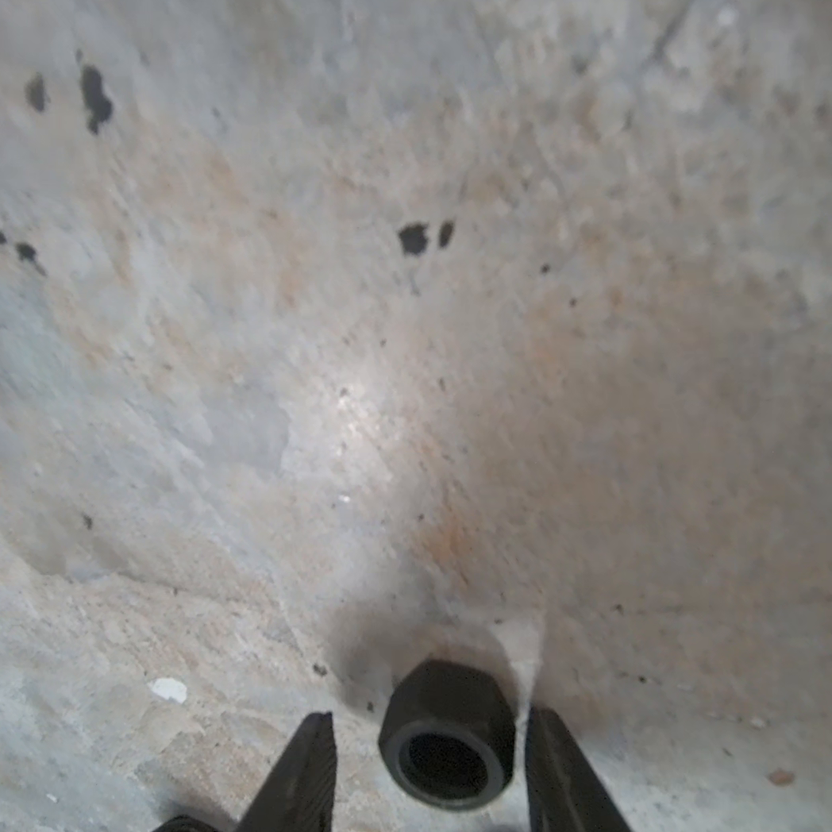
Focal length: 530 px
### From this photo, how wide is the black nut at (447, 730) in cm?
2.2cm

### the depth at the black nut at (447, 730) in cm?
8.6cm

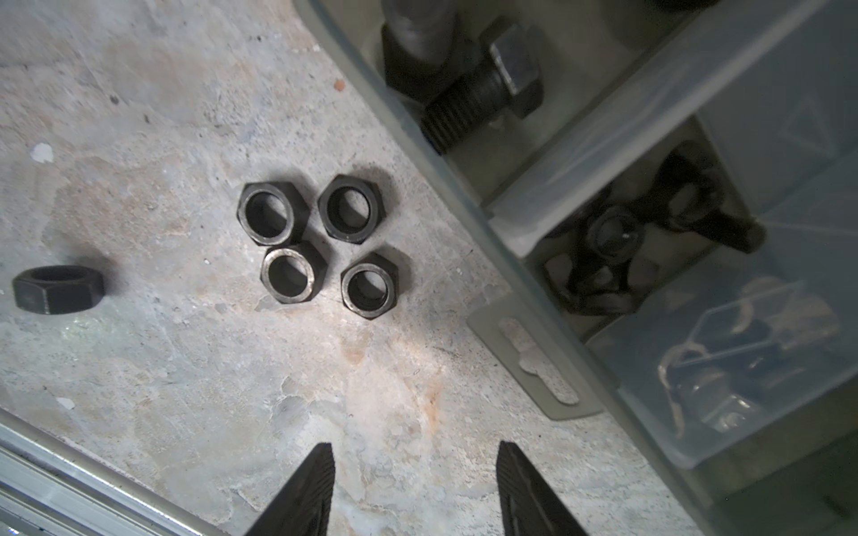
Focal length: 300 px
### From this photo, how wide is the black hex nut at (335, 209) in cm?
2.2cm

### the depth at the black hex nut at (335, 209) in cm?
11.0cm

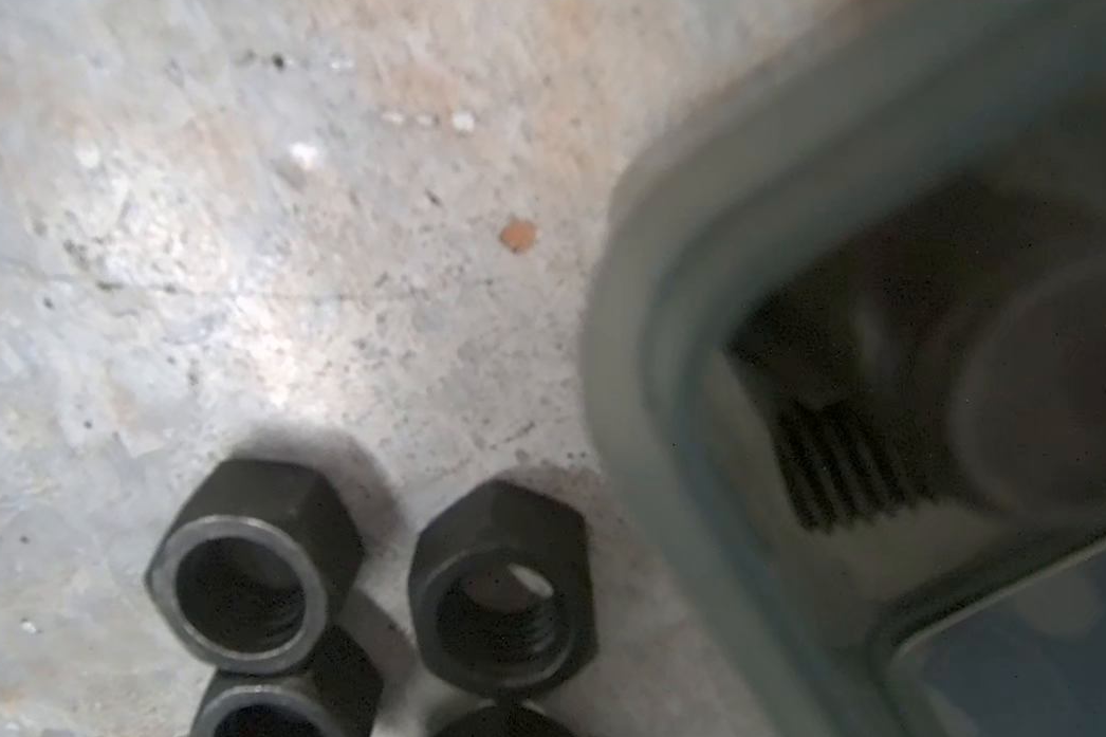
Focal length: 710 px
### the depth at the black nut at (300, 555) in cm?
7.8cm

